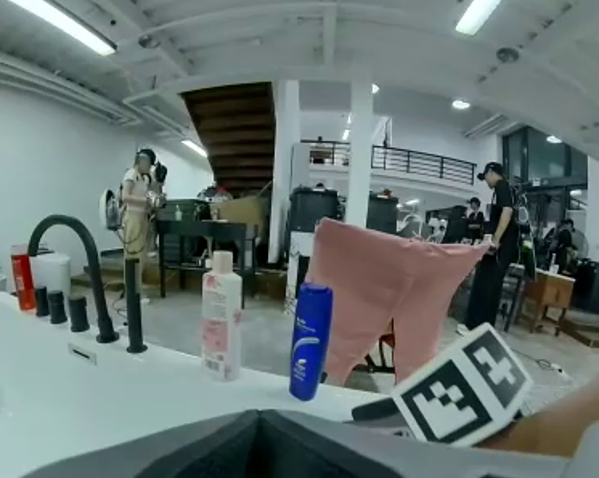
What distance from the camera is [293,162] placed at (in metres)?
4.039

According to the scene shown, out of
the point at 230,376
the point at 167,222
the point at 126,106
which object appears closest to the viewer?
the point at 230,376

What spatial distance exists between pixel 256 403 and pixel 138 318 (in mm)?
284

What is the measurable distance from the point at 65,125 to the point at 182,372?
13.358 feet

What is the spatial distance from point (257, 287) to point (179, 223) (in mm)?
1199

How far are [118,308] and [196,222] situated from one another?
121.4 centimetres

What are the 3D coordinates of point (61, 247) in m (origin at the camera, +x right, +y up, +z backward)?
(-3.270, 0.040, -2.427)

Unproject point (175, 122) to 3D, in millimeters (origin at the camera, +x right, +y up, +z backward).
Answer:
(-2165, 2243, -4017)

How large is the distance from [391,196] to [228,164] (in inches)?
117.81

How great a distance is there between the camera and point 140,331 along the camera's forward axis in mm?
388

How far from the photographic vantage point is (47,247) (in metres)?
2.166

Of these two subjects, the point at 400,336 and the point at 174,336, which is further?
the point at 174,336

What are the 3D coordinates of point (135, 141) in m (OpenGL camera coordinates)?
(-2.988, 1.994, -3.928)

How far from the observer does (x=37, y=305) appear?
0.430 meters

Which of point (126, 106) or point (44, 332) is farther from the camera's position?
point (126, 106)

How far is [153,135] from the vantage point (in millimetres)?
4437

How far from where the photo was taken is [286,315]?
89.04 inches

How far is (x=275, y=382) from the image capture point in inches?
13.97

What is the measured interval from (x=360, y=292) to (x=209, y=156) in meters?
4.326

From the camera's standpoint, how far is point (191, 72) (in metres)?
2.766

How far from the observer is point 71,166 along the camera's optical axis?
2.568 m

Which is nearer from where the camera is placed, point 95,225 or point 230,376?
point 230,376

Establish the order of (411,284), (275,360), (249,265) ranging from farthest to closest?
1. (249,265)
2. (275,360)
3. (411,284)
